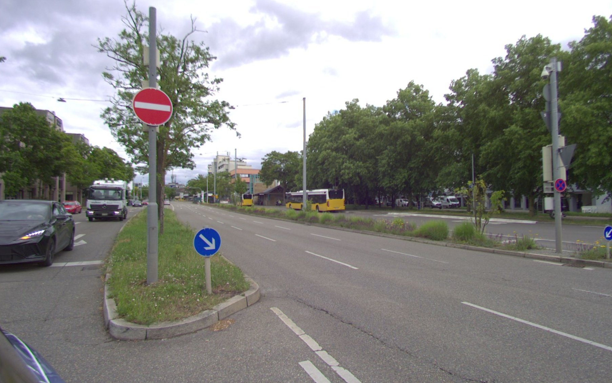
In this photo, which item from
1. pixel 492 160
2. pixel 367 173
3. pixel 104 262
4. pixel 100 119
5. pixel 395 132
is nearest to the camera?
pixel 104 262

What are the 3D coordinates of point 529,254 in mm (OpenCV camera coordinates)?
(7124, 1948, 10830)

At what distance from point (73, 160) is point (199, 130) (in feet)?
142

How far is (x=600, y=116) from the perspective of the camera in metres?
22.1

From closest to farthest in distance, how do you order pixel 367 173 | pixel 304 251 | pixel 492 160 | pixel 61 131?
1. pixel 304 251
2. pixel 492 160
3. pixel 367 173
4. pixel 61 131

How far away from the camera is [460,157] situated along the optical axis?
3655cm

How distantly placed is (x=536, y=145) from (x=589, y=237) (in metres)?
13.1

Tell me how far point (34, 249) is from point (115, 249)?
242 cm

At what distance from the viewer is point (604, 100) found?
22.2 metres

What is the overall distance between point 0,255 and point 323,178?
42.8m

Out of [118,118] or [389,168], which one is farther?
[389,168]

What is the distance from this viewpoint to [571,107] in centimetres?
2166

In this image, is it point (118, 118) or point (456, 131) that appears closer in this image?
point (118, 118)

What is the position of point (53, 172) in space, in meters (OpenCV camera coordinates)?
(-35.39, -2.53, 47.35)

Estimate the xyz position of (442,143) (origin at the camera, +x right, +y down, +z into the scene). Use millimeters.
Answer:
(14335, -4916, 35693)

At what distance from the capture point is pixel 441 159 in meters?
39.0

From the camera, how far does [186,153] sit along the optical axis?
37.1 m

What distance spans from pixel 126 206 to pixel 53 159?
15.8 meters

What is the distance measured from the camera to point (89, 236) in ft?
50.4

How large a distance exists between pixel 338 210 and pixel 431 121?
49.2 feet

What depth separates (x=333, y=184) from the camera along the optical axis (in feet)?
154

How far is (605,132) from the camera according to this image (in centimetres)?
2183

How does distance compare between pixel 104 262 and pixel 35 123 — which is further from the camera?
pixel 35 123
